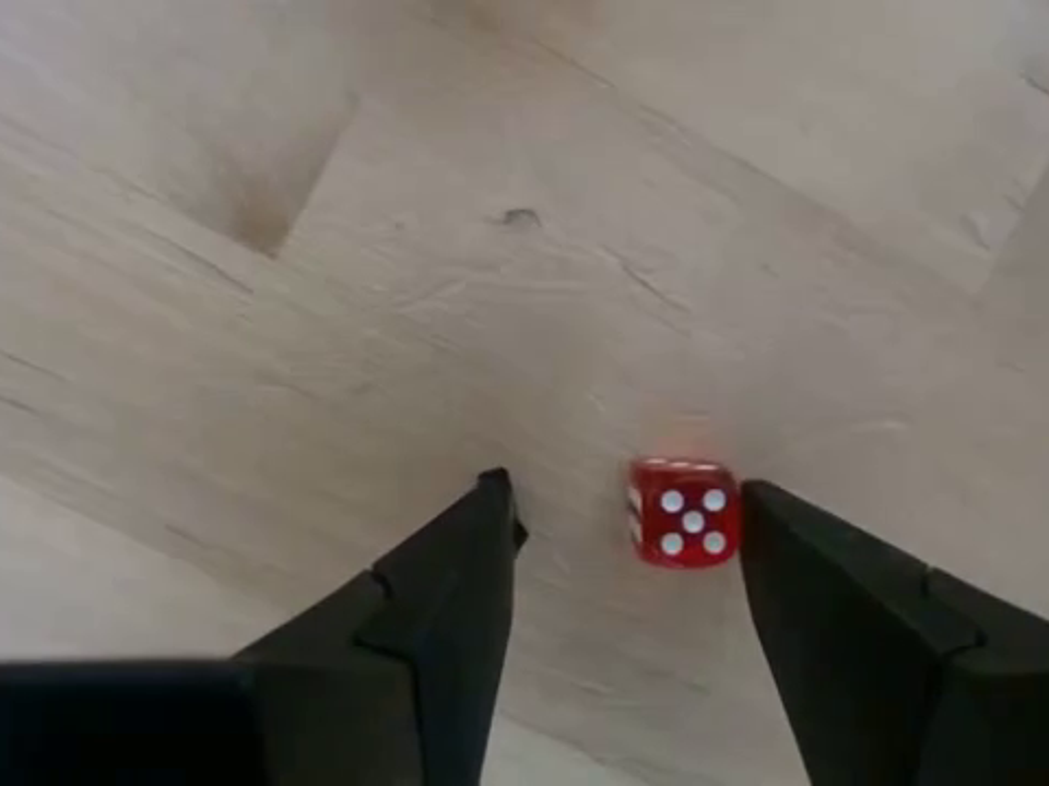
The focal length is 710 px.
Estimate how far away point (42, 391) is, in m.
0.097
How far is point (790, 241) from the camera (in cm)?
10.6
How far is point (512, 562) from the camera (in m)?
0.101
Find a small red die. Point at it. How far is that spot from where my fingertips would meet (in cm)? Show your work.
Where the fingertips would meet: pixel (637, 509), depth ≈ 10.9 cm
Small red die: pixel (685, 501), depth ≈ 10.2 cm
Ahead = object depth - fingertip depth = 10.2 - 10.9 = -0.7 cm
Right of the fingertips ≈ 0.6 cm
Down from the fingertips ≈ -0.2 cm
Total distance = √(ahead² + right² + down²) = √((-0.7)² + 0.6² + (-0.2)²) = 0.9 cm
